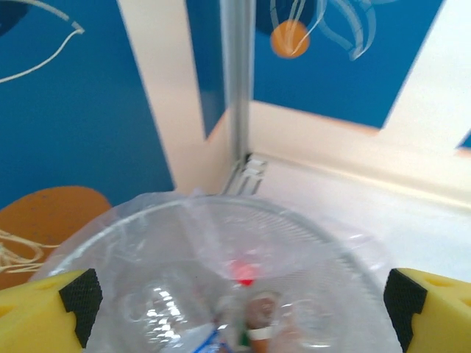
Quick sanity check: is the red-capped bottle at (245, 273) closer than 420 mm to the end effector tips?
yes
